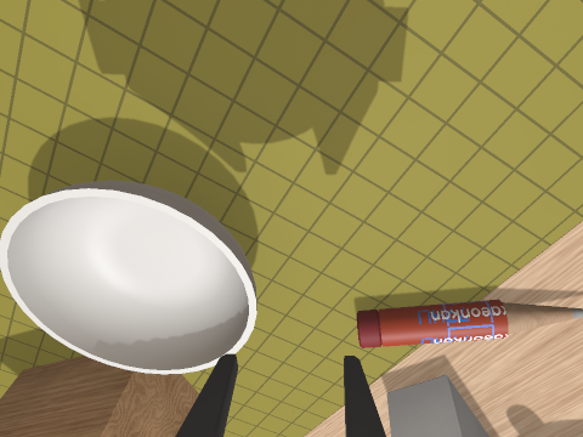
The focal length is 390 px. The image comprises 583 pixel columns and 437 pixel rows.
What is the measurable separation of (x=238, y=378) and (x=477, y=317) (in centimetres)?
14.1

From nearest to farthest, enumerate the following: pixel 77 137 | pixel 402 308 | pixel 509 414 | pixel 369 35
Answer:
1. pixel 369 35
2. pixel 77 137
3. pixel 402 308
4. pixel 509 414

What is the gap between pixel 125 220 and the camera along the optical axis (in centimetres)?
17.4

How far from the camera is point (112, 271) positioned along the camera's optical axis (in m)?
0.191

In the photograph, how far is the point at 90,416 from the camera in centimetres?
19.3

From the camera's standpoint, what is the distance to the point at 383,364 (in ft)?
0.712

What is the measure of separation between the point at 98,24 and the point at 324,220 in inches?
4.16

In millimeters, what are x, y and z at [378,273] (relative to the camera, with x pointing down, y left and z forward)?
(26, -41, 181)

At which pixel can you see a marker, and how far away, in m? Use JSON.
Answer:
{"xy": [456, 322], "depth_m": 0.173}

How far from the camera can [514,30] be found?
120 mm

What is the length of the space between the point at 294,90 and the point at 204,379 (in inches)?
7.13

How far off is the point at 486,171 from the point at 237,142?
9.7 centimetres

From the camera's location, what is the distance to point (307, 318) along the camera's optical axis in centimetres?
20.2

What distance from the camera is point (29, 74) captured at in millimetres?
148

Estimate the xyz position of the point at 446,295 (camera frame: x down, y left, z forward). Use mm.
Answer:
(37, -75, 184)

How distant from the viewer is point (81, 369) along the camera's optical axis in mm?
226

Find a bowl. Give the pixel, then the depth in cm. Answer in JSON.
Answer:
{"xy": [130, 276], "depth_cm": 19.2}

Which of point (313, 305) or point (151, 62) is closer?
point (151, 62)
